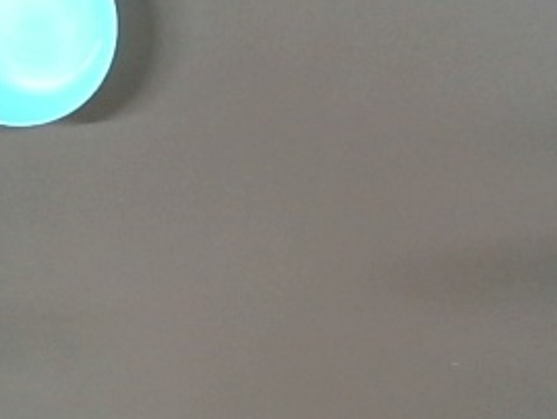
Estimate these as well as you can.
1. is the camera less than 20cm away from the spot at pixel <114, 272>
Nope.
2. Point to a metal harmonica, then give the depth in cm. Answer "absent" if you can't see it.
absent
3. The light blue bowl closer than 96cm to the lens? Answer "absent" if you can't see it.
Yep.
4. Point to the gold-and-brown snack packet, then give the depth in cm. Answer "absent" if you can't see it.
absent
